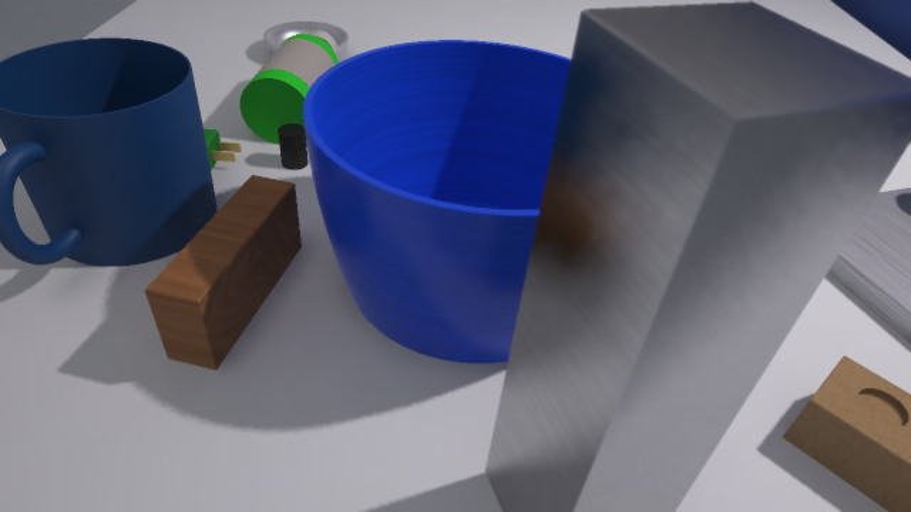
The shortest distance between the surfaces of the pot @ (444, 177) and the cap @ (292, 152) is 0.07m.
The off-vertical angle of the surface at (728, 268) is 0 deg.
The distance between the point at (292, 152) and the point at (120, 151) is 0.13m.
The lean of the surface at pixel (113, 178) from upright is 1 deg.
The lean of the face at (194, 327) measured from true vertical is 0 deg.
